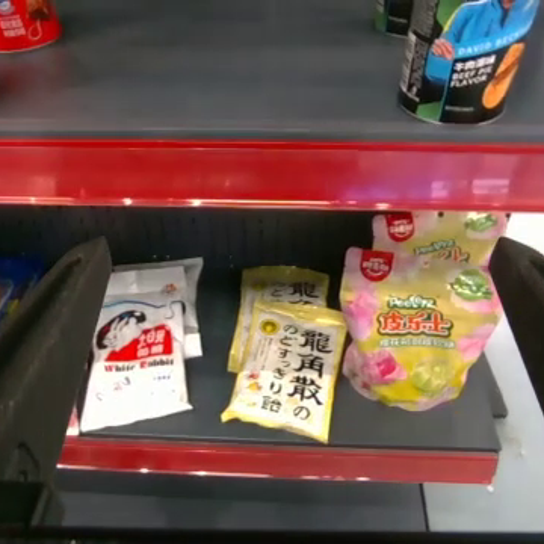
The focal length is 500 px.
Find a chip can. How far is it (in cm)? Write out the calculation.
Pixel: (467, 35)
Opposite edges: (406, 51), (517, 65)
Span in the image = √((517 - 406)² + (65 - 51)²) = 112 px
Physical span ≈ 6.1 cm
Depth = focal length × physical span / span in the image = 500 × 6.1 / 112 = 27.2 cm
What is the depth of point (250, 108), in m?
0.321
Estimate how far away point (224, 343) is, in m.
0.699
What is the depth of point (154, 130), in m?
0.302
